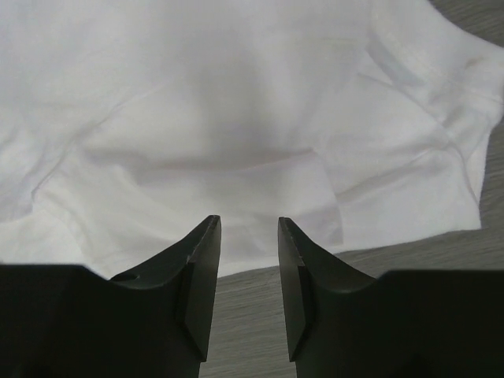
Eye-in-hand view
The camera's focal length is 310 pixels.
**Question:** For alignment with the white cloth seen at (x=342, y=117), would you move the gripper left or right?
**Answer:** right

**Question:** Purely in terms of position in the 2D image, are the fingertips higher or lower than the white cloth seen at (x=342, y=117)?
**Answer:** lower

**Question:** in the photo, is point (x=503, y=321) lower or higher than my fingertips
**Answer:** lower

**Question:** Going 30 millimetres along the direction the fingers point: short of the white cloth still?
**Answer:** yes

